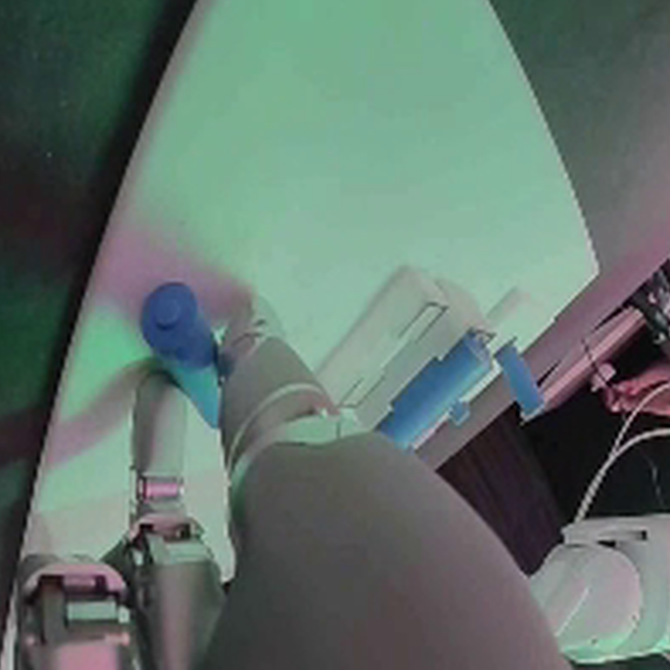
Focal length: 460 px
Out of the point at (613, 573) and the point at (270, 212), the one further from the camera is the point at (613, 573).
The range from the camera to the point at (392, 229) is 14.4 centimeters.
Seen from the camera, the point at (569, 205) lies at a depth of 21.8 centimeters.
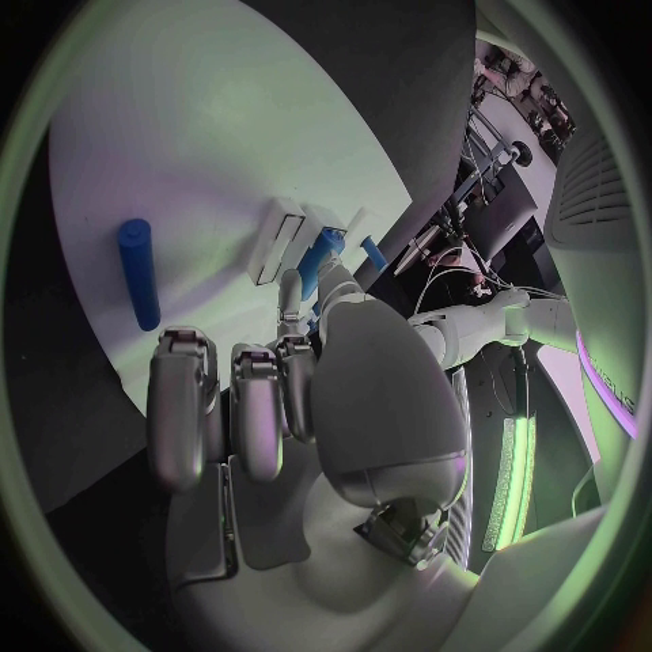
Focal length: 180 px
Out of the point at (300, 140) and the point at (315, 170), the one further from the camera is the point at (315, 170).
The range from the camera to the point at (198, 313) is 12.1 centimeters.
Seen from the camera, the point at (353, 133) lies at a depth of 9.4 centimeters.
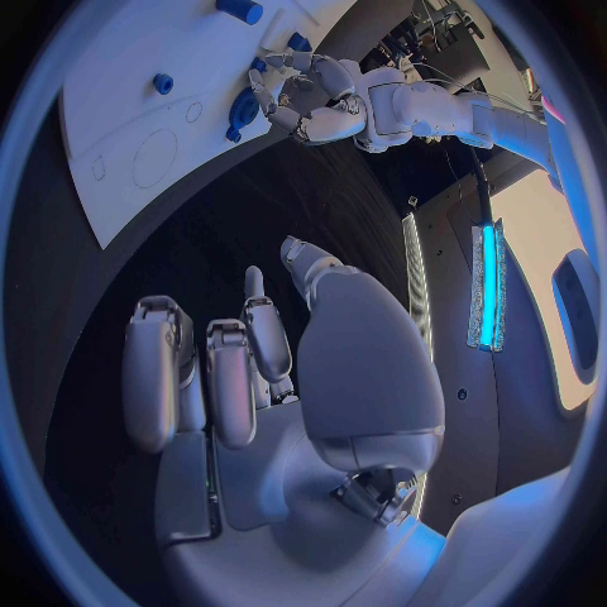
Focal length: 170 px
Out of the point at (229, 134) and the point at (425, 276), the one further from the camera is the point at (425, 276).
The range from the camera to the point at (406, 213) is 256.9 centimeters.
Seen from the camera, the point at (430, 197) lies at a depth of 225.5 centimeters.
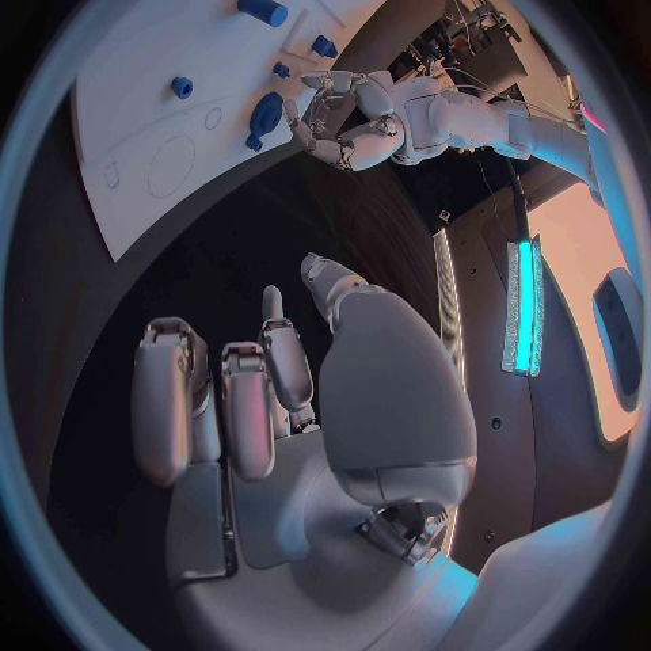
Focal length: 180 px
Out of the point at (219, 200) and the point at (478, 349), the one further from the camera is the point at (478, 349).
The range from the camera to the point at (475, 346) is 145.6 centimeters.
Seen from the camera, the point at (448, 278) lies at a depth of 210.1 centimeters.
